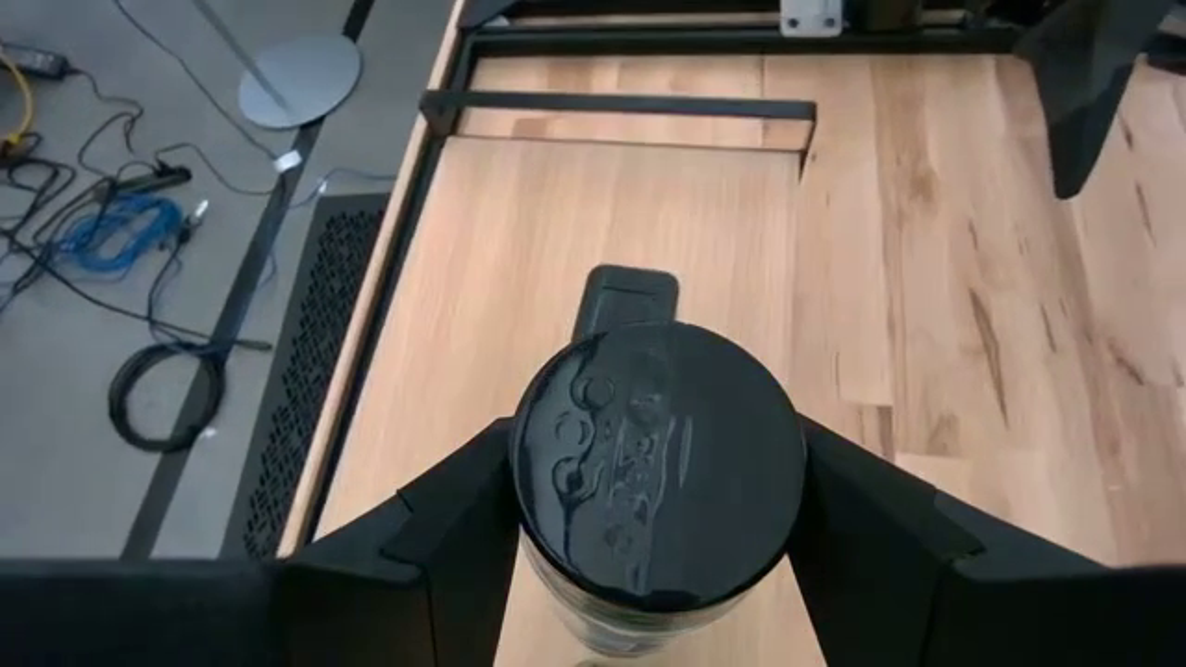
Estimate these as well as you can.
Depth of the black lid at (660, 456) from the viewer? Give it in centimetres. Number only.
8.7

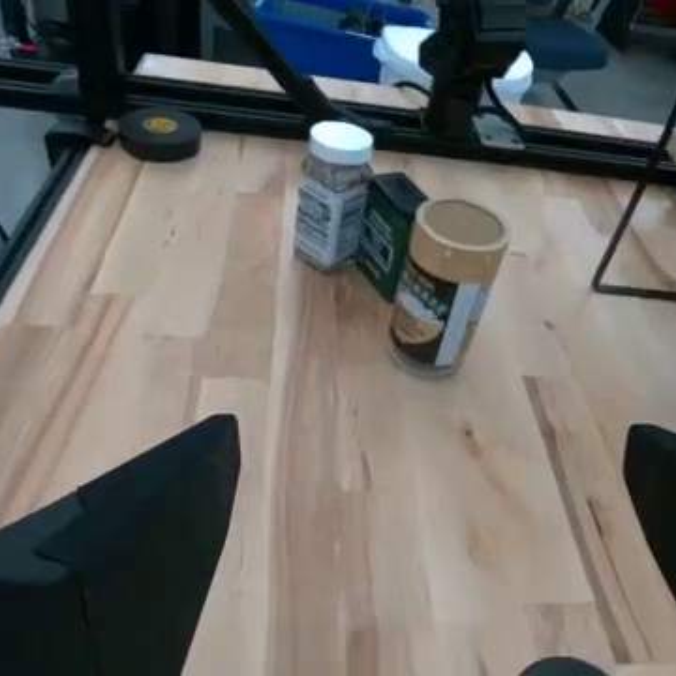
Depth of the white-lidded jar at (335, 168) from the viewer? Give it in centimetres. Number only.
43.1

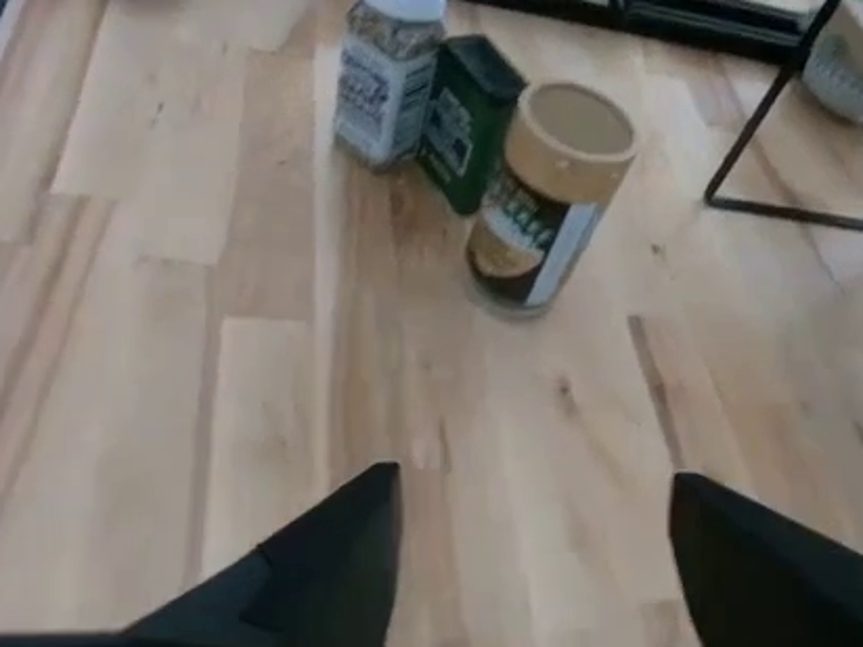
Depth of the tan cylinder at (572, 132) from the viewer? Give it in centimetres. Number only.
30.9

